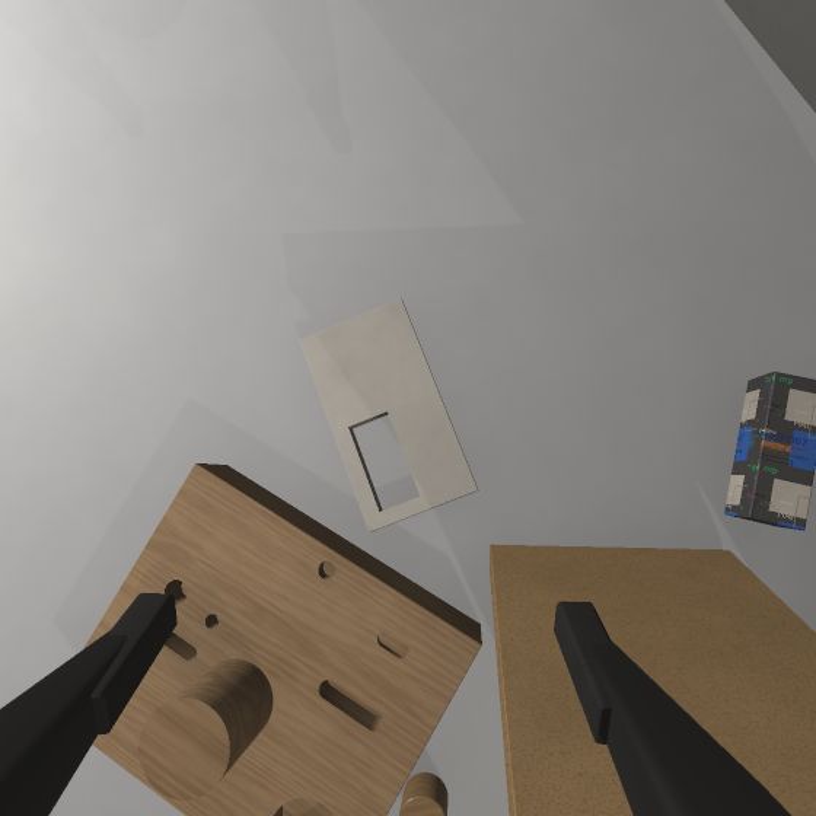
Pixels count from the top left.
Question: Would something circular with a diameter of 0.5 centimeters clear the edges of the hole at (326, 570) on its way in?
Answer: yes

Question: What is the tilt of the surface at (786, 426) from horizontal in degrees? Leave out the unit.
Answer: 0

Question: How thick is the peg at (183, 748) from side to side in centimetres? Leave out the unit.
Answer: 4.4

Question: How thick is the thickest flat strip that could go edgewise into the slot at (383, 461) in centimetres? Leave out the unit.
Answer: 2.7

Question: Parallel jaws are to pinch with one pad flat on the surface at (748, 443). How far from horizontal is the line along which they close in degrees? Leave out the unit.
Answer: 0

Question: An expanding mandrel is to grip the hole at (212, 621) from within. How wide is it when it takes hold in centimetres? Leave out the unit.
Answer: 0.8

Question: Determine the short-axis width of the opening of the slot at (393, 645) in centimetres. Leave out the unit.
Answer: 0.8

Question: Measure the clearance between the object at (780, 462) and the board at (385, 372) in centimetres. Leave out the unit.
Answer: 14.9

